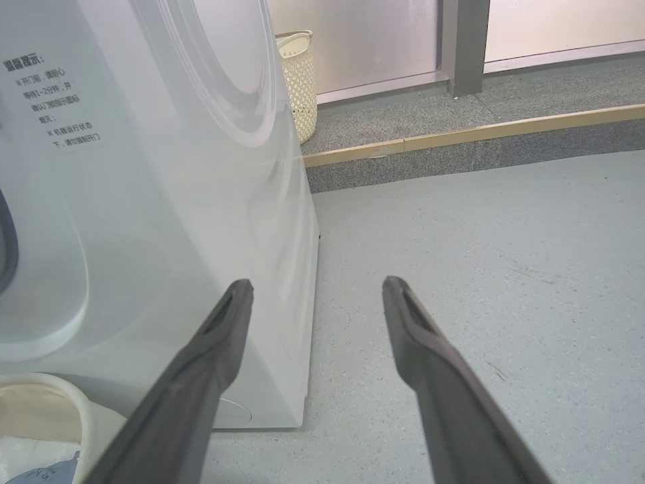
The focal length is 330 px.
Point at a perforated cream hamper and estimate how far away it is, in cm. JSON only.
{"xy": [297, 81], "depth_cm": 82.1}
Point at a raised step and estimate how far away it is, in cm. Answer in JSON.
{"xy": [493, 128], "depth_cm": 83.1}
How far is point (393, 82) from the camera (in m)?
1.11
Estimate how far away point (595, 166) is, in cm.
80.4
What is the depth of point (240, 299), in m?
0.10
